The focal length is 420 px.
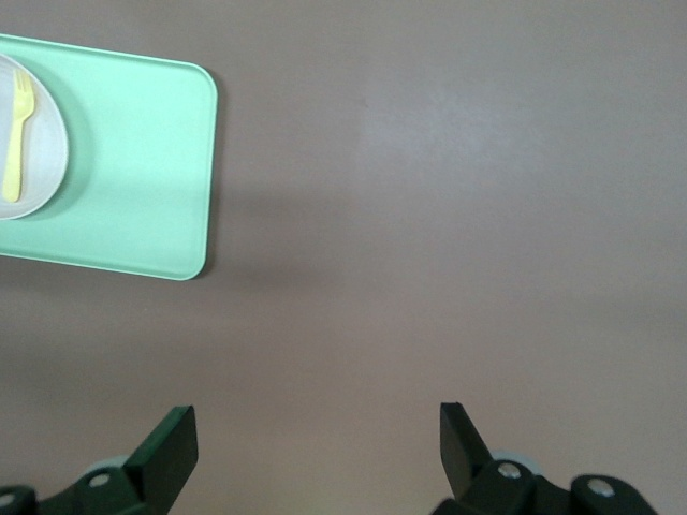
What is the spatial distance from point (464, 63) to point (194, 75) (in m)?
0.317

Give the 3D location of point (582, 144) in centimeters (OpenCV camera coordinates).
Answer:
(28.5, -13.9, 49.7)

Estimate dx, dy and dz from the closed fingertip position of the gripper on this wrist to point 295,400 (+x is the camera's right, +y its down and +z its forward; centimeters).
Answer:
(-6.1, 14.0, 42.2)

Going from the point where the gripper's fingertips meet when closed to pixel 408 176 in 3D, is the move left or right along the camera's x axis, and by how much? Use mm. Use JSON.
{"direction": "right", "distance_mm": 87}

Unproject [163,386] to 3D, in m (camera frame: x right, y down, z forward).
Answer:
(-0.259, 0.181, 0.587)

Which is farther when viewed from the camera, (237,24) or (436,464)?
(436,464)

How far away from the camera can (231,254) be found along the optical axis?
0.540 metres

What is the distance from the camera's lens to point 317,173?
0.514 m

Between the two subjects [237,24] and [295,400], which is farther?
[295,400]

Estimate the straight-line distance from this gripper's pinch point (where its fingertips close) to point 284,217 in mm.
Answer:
386

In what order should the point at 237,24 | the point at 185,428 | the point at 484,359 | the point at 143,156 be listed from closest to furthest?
the point at 185,428 < the point at 237,24 < the point at 143,156 < the point at 484,359

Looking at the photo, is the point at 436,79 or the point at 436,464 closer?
the point at 436,79

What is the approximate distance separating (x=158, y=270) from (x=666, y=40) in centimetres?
67.0

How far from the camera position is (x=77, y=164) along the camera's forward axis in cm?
51.6

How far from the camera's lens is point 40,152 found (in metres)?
0.507

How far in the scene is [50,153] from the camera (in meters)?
0.508

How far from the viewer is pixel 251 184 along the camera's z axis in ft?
1.701

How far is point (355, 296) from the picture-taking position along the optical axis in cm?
54.9

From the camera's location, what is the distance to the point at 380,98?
0.492 meters

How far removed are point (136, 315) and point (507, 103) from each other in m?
0.548

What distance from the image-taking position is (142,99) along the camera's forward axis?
0.496 meters

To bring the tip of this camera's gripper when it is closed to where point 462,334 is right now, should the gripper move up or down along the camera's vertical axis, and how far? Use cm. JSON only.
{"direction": "down", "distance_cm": 4.1}

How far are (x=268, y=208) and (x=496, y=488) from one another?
46.3 centimetres

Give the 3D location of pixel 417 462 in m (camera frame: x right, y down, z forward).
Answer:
(0.104, 0.299, 0.605)

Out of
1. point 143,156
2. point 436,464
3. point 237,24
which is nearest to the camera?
point 237,24

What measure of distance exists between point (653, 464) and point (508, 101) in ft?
1.821

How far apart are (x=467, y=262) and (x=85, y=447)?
617mm
